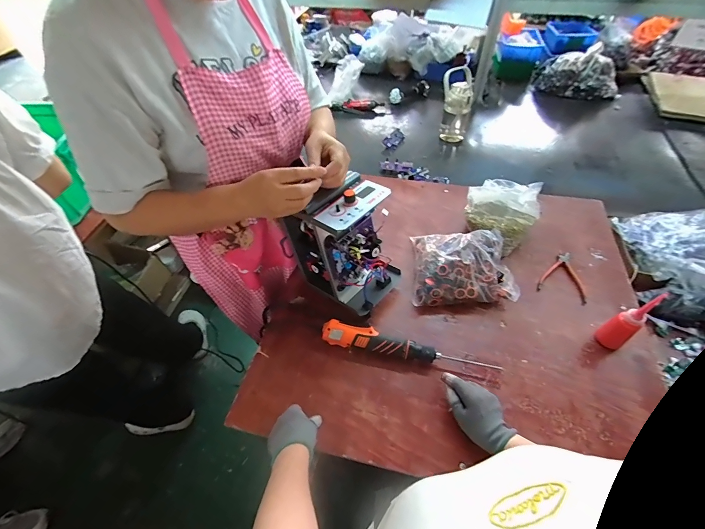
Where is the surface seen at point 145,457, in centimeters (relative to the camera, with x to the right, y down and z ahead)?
(-75.0, 69.8, 120.4)

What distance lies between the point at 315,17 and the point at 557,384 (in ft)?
7.827

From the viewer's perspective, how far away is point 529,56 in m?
1.647

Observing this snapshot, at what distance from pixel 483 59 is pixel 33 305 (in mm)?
1552

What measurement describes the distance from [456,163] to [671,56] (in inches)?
59.61

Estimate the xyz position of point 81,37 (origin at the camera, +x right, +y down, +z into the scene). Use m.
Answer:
(-0.351, -0.294, 0.431)

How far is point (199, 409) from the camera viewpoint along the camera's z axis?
52.99 inches

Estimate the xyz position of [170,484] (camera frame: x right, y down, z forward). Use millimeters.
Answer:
(-637, 770, 1165)

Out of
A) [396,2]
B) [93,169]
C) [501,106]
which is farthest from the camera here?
[501,106]

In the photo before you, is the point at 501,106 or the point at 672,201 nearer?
the point at 672,201

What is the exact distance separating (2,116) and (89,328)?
0.420m

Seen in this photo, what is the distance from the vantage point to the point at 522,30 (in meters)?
1.643

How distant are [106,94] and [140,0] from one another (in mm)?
142

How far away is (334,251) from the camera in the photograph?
63.4 cm

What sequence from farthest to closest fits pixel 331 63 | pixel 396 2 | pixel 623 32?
pixel 623 32, pixel 331 63, pixel 396 2

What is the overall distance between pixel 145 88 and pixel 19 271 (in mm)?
402

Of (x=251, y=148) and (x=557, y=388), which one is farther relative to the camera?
(x=557, y=388)

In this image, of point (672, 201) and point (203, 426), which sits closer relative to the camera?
point (672, 201)

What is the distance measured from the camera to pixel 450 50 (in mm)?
1543

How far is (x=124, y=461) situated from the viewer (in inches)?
47.30

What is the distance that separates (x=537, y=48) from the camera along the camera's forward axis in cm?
163.4

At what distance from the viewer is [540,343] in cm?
69.7

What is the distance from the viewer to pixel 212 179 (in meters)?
0.571
